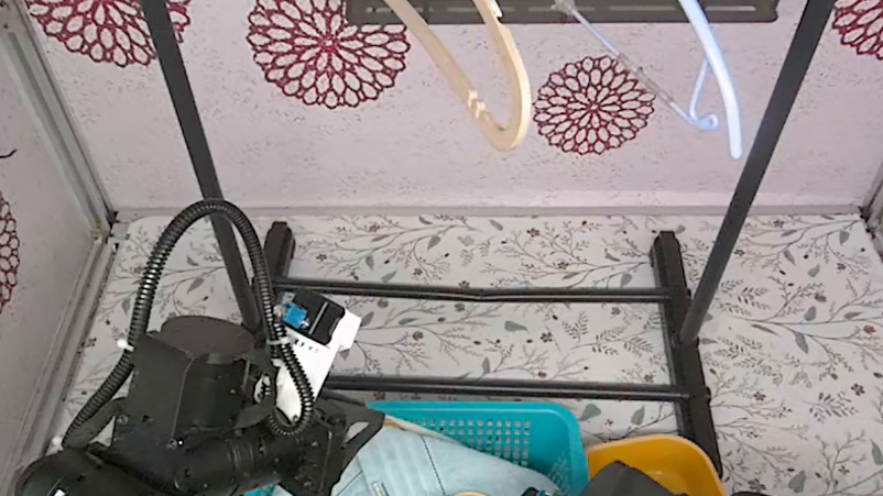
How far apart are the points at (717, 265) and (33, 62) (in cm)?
88.0
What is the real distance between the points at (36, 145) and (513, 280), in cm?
68.1
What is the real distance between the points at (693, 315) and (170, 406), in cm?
70.2
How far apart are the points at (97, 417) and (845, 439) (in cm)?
85.8
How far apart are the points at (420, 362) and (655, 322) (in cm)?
32.3
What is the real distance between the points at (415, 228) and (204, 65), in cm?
36.8
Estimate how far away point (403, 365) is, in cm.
106.7
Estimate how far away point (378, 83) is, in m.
1.111
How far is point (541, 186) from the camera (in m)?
1.264
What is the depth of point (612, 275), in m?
1.166
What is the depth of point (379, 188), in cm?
125.4
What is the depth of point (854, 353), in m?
1.078
